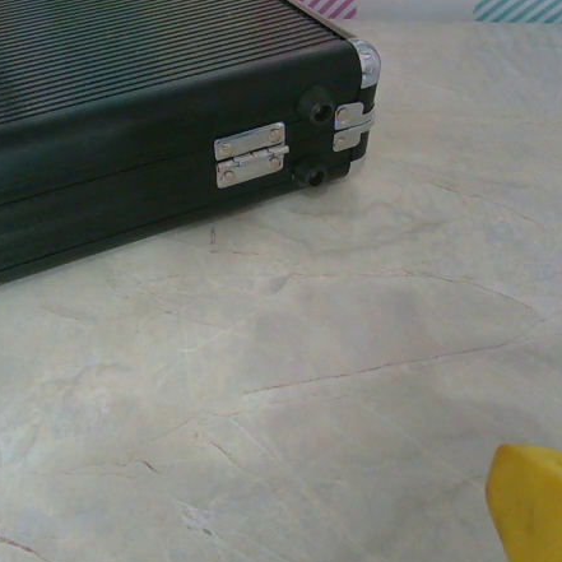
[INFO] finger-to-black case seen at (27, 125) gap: 0.144 m
